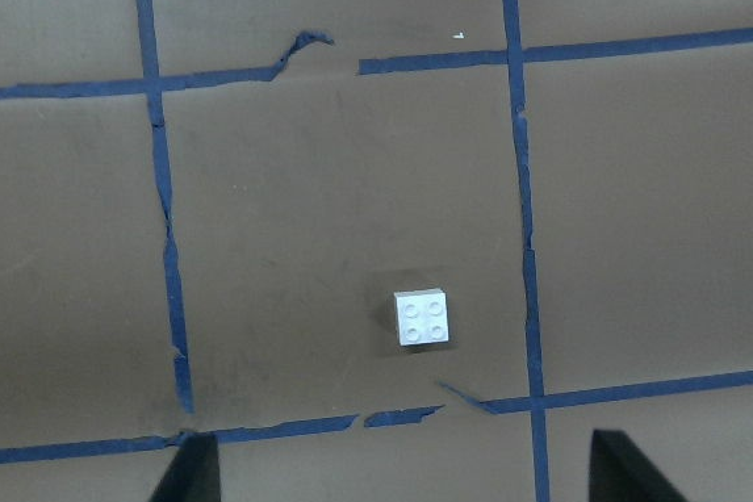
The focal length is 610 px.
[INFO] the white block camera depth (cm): 39.0
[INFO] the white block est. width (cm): 3.1
